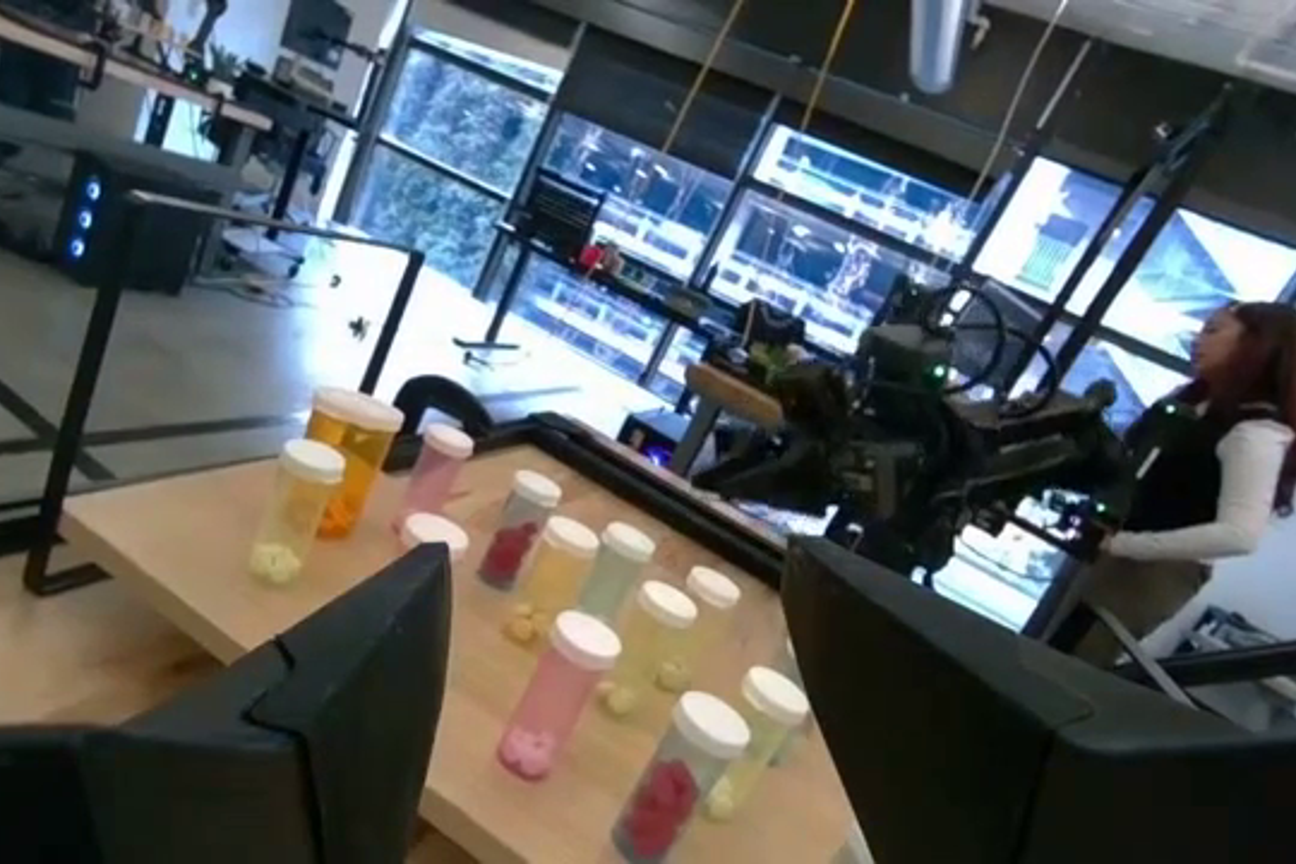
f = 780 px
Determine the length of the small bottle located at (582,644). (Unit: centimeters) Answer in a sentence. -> The span of the small bottle located at (582,644) along its longest direction is 6.6 centimeters.
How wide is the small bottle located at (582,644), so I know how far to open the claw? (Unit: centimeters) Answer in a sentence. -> The span of the small bottle located at (582,644) from edge to edge is 2.2 centimeters.
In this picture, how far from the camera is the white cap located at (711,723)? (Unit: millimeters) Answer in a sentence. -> Looking through the camera, the white cap located at (711,723) is about 270 millimeters away.
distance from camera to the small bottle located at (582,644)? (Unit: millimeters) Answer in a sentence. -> The camera sees the small bottle located at (582,644) at a depth of 280 millimeters.
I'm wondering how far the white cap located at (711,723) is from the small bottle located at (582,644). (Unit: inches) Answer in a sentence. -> Between the small bottle located at (582,644) and the white cap located at (711,723), the distance is 2.1 inches.
